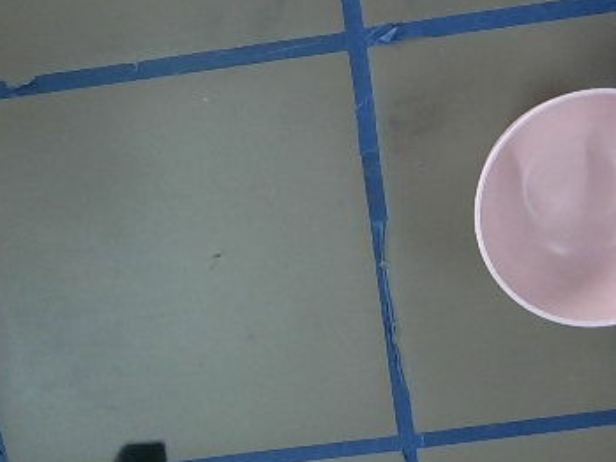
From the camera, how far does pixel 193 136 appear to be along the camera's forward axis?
1.455 feet

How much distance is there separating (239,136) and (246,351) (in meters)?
0.126

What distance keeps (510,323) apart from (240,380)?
159mm

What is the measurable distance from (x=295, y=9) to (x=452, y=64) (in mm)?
87

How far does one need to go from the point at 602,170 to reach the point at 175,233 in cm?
23.5

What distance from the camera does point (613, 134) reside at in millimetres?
418

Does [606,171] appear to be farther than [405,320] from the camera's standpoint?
No

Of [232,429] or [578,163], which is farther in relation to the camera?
[232,429]

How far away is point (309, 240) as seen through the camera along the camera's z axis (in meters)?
0.458

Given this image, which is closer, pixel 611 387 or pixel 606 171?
pixel 606 171

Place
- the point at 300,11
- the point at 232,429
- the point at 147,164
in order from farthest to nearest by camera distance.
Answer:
the point at 232,429 > the point at 147,164 > the point at 300,11

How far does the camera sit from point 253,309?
1.548 feet

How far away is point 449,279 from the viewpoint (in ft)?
1.513

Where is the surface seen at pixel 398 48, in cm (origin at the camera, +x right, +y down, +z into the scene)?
(4.7, -9.6, 42.3)

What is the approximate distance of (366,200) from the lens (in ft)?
1.474

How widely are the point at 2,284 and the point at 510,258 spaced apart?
282 mm

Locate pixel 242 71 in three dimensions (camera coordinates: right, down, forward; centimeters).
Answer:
(-3.5, -8.5, 43.2)

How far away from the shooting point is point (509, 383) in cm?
47.7

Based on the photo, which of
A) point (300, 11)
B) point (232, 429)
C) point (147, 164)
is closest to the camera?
point (300, 11)

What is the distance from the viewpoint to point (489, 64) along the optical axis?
42.4cm

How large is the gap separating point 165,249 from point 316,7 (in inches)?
6.21

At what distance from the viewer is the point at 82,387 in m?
0.492

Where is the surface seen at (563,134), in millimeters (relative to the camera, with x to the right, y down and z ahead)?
(135, -51, 425)
